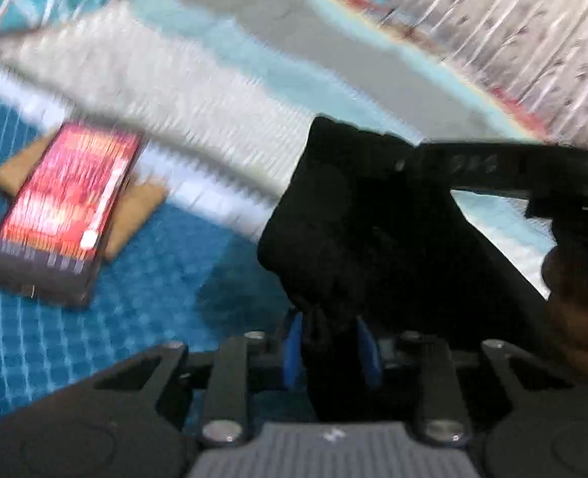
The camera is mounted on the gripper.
A string stretched from the spot at pixel (521, 235) to the spot at pixel (436, 12) would measure 939 millimetres.
In this image, the depth of the spot at pixel (436, 12) is roughly 1074 millimetres.
The z-distance from the camera to the spot at pixel (511, 76) is 1140 millimetres.
The distance from the camera to the spot at pixel (226, 224) comes out to 281 millimetres.
The spot at pixel (304, 113) has a depth from the camera of 513 millimetres.
